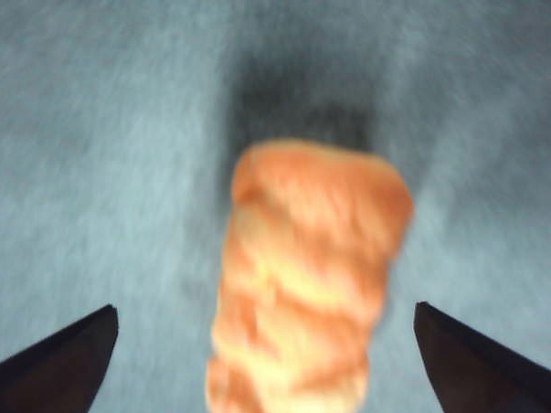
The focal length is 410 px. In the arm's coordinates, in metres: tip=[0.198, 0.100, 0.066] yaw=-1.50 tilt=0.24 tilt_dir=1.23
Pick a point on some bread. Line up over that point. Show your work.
Bread: pixel (306, 288)
Spot straight below the gripper: (270, 313)
Gap right in the image ≈ 0.011 m
Gap up in the image ≈ 0.010 m
Image right, in the arm's axes = (cos(yaw), sin(yaw)) = (cos(-1.50), sin(-1.50)) = (0.071, -0.997)
Image up, in the arm's axes = (-sin(yaw), cos(yaw)) = (0.997, 0.071)
Move = gap right * image right + gap up * image up = 0.011 * (0.071, -0.997) + 0.010 * (0.997, 0.071) = (0.011, -0.010) m
Target = tip + move = (0.198, 0.100) + (0.011, -0.010) = (0.209, 0.090) m
Distance to move = sqrt(0.011^2 + (-0.010)^2) = 0.015 m
Lined up already (within 0.02 m)? 0.015 < 0.02, so yes
